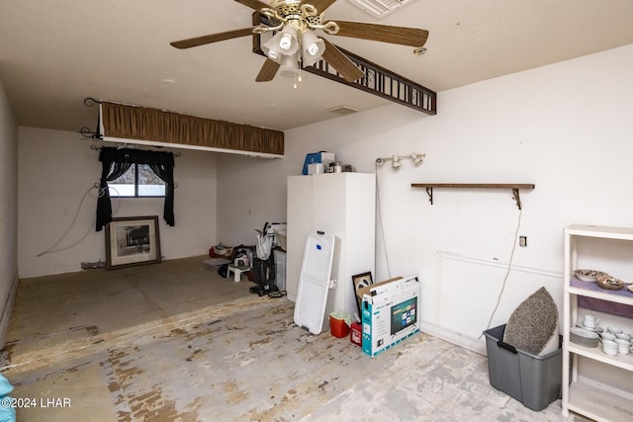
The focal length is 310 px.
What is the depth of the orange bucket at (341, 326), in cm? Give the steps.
Opposite edges: (340, 310), (340, 338)
True size ≈ 29.6 cm
Apparent size = 338 - 310 = 28 px
Depth = focal length * true size / apparent size = 310 * 29.6 / 28 = 327.7 cm
